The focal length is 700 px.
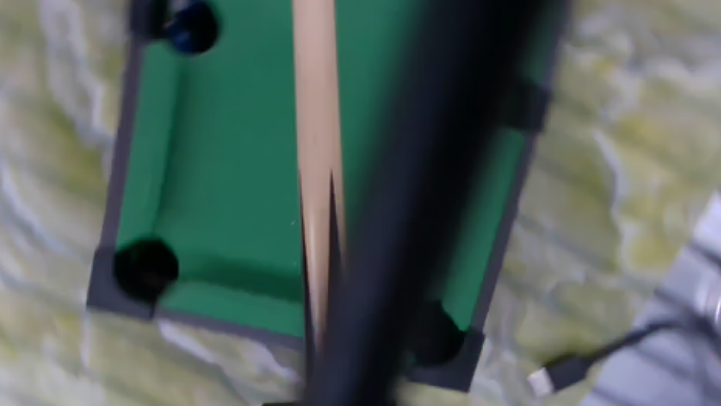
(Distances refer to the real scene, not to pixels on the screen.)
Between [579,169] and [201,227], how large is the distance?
0.839 feet

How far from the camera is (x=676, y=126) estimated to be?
47.9 cm

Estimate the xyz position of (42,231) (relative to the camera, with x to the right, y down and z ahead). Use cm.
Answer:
(-22.1, 2.0, 48.0)

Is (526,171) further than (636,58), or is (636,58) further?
(636,58)

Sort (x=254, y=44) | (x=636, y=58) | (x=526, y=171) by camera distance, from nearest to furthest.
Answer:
(x=254, y=44), (x=526, y=171), (x=636, y=58)

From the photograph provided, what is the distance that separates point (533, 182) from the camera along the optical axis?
485 mm

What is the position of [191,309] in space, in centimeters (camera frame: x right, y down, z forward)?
(-10.9, 6.8, 44.5)

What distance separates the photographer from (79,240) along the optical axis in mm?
482

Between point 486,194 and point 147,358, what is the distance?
275 millimetres

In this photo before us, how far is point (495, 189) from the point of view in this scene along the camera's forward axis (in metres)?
0.426

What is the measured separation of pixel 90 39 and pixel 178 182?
115 mm

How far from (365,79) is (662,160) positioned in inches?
8.55

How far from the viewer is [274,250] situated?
1.422 ft

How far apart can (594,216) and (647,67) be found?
0.103 m

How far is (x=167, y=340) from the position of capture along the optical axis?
50.6cm

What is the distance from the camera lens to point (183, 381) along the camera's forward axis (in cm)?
51.6

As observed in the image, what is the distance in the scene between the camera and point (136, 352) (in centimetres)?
50.7

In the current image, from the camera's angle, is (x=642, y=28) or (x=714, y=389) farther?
(x=714, y=389)

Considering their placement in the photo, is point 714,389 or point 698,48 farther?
point 714,389

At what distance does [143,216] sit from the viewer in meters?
0.426

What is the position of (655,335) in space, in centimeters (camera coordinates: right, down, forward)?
(21.7, 9.8, 52.1)

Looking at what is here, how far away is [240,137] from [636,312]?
12.34 inches

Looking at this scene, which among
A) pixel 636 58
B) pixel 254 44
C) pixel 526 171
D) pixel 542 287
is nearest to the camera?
pixel 254 44
